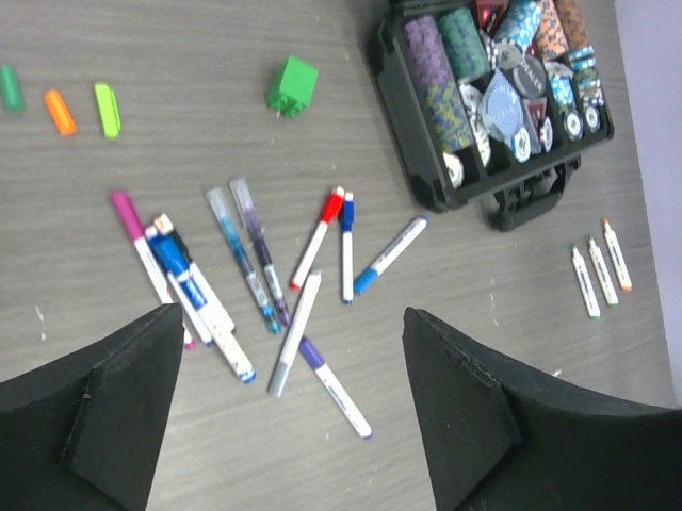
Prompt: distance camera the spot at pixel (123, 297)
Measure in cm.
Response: 35.5cm

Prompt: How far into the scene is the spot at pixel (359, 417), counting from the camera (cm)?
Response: 45.7cm

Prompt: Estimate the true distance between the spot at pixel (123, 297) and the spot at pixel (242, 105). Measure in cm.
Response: 20.5cm

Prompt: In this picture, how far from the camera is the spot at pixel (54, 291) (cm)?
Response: 33.0cm

